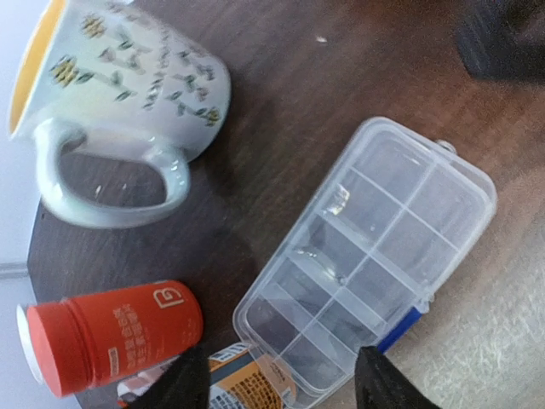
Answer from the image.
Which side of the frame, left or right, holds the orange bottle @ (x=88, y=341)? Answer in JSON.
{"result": "left"}
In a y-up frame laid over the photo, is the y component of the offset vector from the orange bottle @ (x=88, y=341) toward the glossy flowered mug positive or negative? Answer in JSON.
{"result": "positive"}
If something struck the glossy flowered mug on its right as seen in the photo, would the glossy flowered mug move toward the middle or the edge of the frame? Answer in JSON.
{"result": "the edge"}
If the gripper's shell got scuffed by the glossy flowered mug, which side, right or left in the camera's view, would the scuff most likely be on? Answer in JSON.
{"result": "left"}
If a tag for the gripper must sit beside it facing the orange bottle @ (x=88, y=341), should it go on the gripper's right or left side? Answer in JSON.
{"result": "left"}
